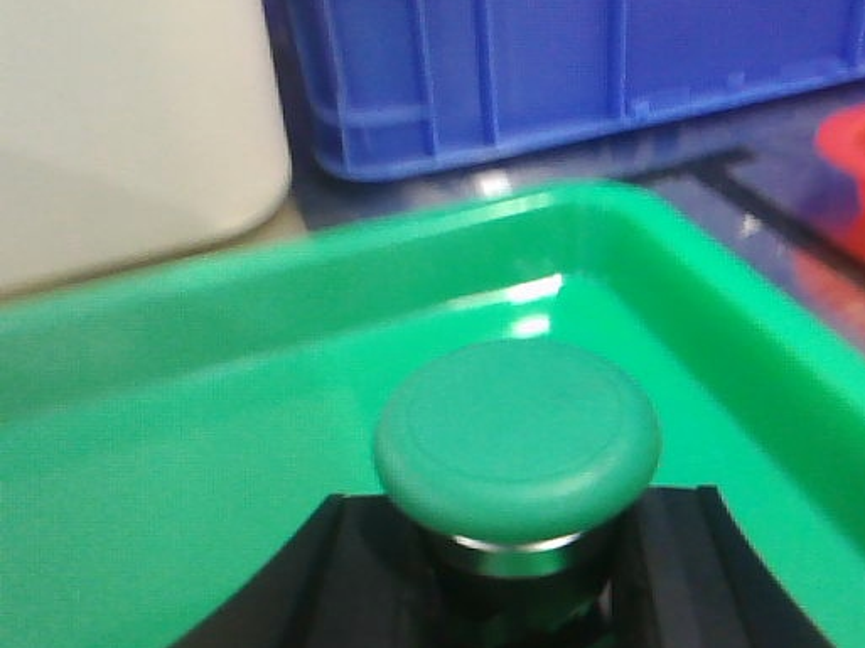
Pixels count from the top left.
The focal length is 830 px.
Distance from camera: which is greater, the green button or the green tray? green tray
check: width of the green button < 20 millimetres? no
